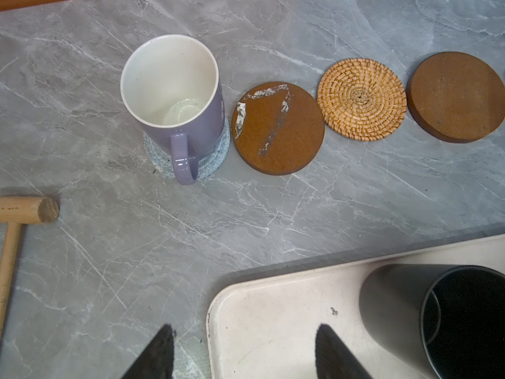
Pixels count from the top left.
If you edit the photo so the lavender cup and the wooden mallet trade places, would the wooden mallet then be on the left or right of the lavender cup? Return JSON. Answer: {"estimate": "right"}
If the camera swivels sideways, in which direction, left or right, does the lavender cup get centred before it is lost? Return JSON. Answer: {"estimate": "left"}
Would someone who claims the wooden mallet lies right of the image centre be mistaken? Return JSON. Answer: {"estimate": "yes"}
